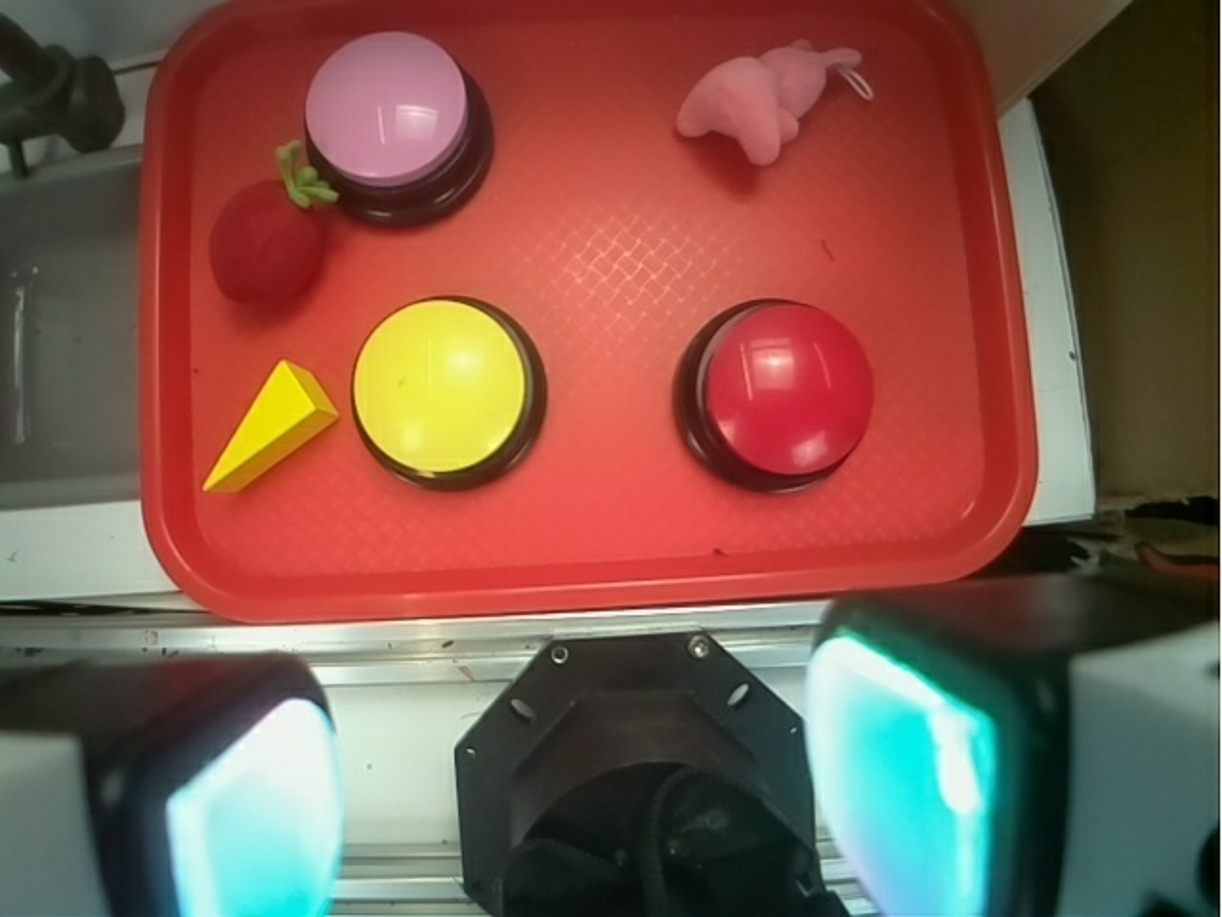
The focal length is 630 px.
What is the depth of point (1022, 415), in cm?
28.2
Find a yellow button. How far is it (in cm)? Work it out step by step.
Location: (445, 386)
Edge pixels: (352, 394), (545, 394)
Size in pixels = 545 - 352 = 193 px
Real size ~ 8.2 cm
Depth = focal length * real size / size in pixels = 630 * 8.2 / 193 = 26.8 cm
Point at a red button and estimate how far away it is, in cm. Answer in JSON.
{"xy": [779, 394], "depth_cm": 25.8}
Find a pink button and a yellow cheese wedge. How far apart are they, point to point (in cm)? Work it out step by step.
Pink button: pixel (390, 113), depth ~ 26.7 cm
Yellow cheese wedge: pixel (270, 426), depth ~ 27.1 cm
Gap across the image ~ 14.6 cm
Depth gap = 27.1 - 26.7 = 0.4 cm
Straight-line distance = sqrt(gap across the image**2 + depth gap**2) = sqrt(14.6**2 + 0.4**2) = 14.6 cm
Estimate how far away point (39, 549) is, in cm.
29.0
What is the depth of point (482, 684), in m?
0.28
